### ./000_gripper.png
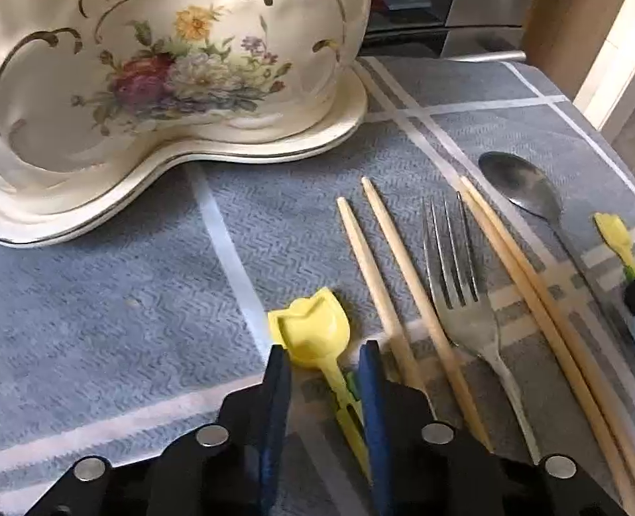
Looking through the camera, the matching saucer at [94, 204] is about 128 mm away.
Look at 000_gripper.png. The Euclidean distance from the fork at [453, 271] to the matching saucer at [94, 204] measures 138 mm.
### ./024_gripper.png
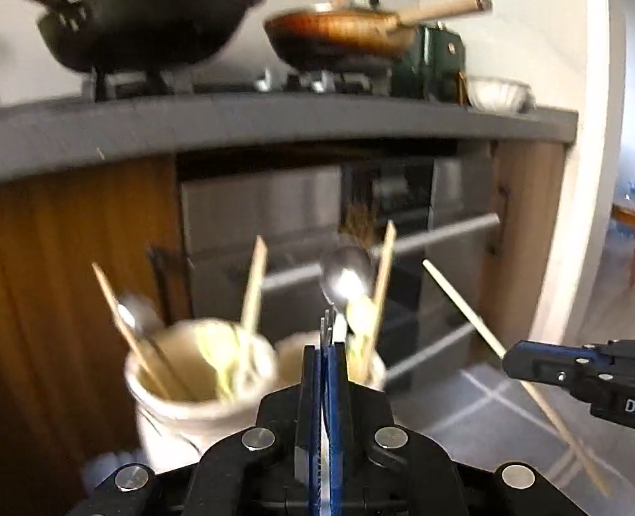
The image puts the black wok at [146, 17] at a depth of 430 mm.
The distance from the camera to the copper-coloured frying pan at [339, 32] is 641 mm.
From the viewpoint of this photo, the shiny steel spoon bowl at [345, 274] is 293 mm away.
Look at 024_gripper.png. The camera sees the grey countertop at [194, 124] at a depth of 333 mm.
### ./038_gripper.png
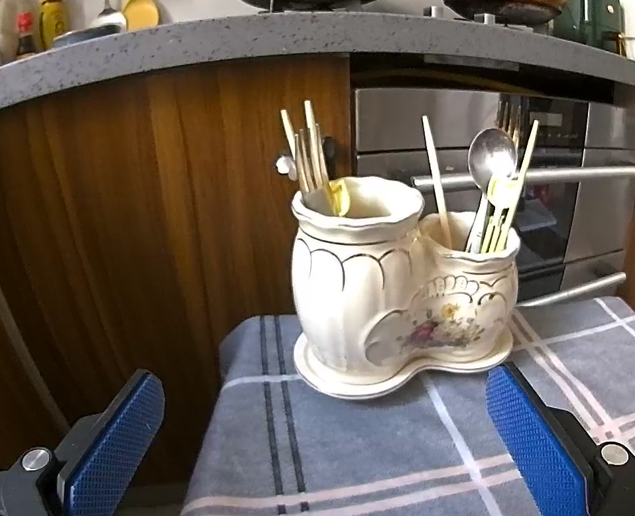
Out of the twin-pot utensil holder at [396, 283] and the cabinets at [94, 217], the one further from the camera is the cabinets.
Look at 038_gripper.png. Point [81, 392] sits 497 mm from the camera.
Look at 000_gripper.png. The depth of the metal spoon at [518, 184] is 190 mm.
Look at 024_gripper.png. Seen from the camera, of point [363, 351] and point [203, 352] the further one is point [363, 351].
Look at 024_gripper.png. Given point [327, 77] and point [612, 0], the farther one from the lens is point [612, 0].
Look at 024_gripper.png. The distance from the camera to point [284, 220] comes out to 460 mm.
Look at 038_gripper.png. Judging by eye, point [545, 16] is 623 mm from the camera.
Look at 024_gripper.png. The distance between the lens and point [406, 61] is 1075 mm.
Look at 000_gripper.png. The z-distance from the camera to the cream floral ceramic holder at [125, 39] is 92 mm.
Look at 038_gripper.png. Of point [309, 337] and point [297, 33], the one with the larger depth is point [297, 33].
